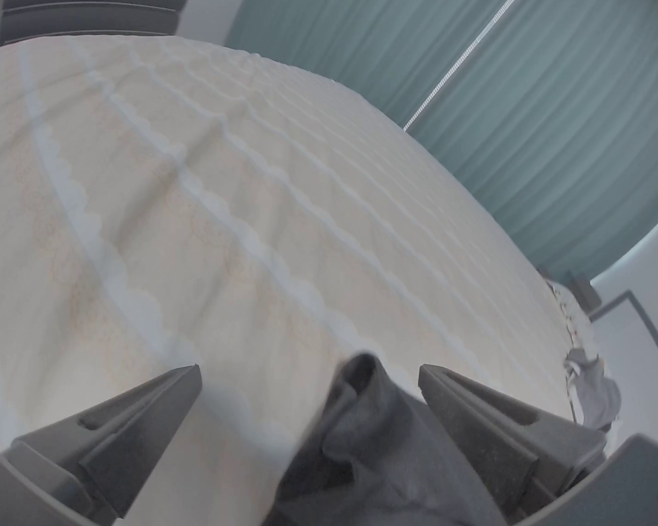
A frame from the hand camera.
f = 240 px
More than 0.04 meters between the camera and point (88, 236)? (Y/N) Y
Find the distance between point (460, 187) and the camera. 0.867 meters
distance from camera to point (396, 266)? 0.225 meters
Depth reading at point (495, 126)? 1.116 meters
